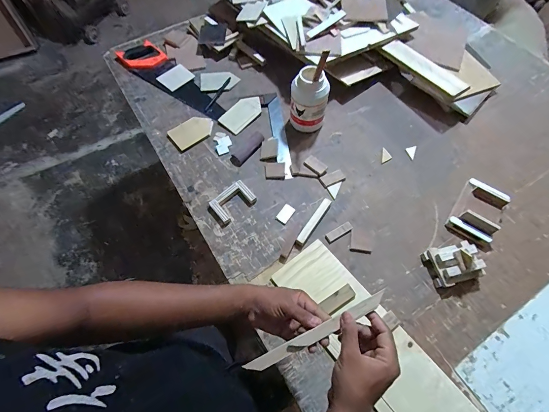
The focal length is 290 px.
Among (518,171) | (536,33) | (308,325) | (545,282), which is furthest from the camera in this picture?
(536,33)

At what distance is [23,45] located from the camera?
1.96 metres

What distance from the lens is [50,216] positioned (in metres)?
1.59

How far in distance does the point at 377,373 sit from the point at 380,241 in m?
0.36

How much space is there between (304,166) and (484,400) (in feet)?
1.98

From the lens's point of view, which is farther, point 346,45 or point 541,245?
point 346,45

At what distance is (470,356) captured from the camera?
0.57 metres

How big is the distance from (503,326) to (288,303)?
0.47 m

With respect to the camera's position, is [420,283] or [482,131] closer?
[420,283]

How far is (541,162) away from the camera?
75.9 cm

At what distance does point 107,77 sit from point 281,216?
6.303 feet

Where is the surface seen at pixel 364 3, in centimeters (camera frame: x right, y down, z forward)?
(27.2, -61.1, 88.0)

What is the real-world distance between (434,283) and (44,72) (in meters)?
2.46

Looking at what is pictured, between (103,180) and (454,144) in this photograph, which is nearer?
(454,144)

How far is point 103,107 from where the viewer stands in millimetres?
1945

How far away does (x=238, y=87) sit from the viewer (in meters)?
0.90

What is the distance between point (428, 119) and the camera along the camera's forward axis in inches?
33.16

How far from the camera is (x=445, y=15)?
103.4cm

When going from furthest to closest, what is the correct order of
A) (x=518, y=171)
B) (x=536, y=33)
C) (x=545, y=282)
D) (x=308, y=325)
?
(x=536, y=33)
(x=518, y=171)
(x=545, y=282)
(x=308, y=325)

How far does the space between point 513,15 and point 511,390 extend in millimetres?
1957

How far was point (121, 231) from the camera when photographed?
1.60 metres

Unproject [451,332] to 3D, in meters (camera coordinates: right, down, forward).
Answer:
(0.358, 0.257, 0.589)

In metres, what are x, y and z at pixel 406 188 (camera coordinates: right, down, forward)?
(0.335, -0.046, 0.739)
